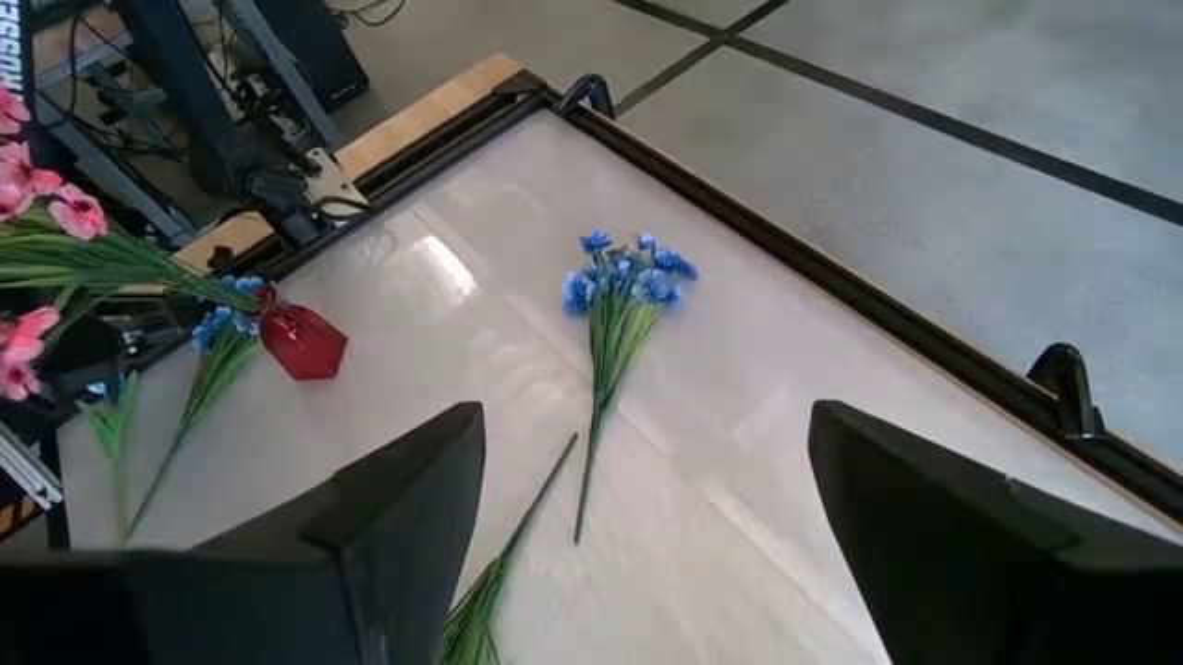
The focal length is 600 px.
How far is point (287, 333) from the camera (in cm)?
60.0
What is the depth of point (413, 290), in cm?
68.8
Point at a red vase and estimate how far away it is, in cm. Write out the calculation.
Position in the image: (302, 338)
Endpoints: (277, 358), (314, 310)
Apparent size = √((314 − 277)² + (358 − 310)²) = 61 px
Physical size ≈ 6.1 cm
Distance from the camera = focal length × physical size ÷ apparent size = 600 × 6.1 ÷ 61 = 60.0 cm
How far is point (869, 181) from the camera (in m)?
1.721
